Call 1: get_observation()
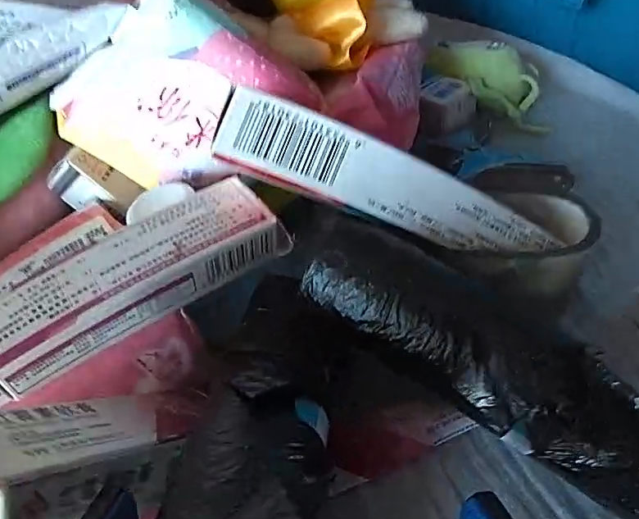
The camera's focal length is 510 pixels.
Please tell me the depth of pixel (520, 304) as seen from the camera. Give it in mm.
161 millimetres.
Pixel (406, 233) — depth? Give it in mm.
159 millimetres.
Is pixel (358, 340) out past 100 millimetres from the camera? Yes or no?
Yes.
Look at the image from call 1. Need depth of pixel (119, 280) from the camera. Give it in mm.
139 millimetres.
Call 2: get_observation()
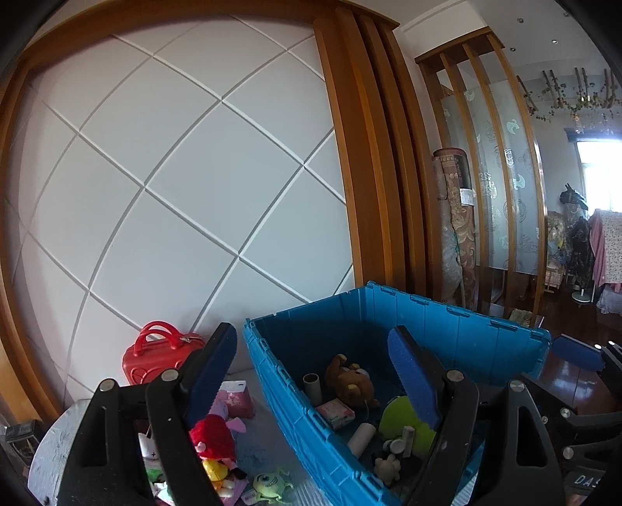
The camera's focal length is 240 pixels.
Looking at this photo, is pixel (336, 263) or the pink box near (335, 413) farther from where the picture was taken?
Pixel (336, 263).
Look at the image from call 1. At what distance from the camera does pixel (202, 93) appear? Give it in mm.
175 millimetres.
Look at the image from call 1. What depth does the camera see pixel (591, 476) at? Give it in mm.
119 millimetres.
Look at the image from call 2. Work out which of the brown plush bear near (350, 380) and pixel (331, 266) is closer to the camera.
The brown plush bear near (350, 380).
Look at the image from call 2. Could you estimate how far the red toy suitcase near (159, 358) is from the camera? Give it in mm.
549 millimetres.
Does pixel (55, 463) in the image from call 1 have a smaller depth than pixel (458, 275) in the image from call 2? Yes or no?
Yes.
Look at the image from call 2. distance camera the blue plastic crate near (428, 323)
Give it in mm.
521 millimetres.
